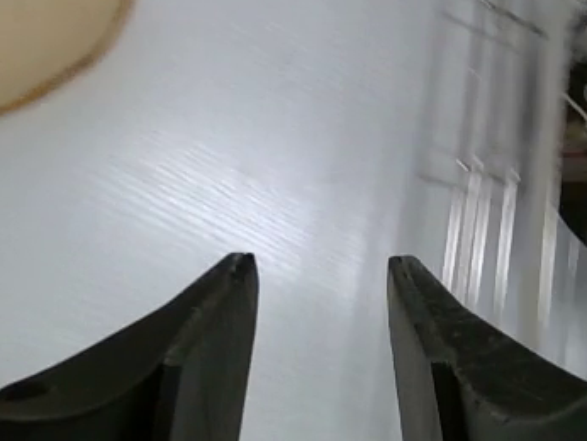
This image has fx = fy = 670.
the spot at pixel (175,138) camera distance: 32.4 centimeters
the spot at pixel (63,440)-to-spot at pixel (301,365) depth gap: 29.2 centimeters
depth at the spot at pixel (457,290): 39.4 centimeters
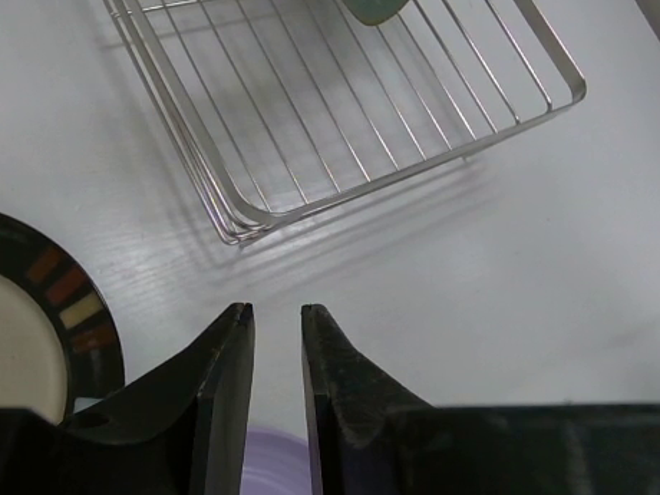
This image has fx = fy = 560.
the spot at pixel (584,214) camera distance: 55.2 centimeters
the spot at pixel (237,330)-to-spot at pixel (504,241) depth gap: 38.1 centimeters
depth at the spot at pixel (452,185): 50.0 centimeters
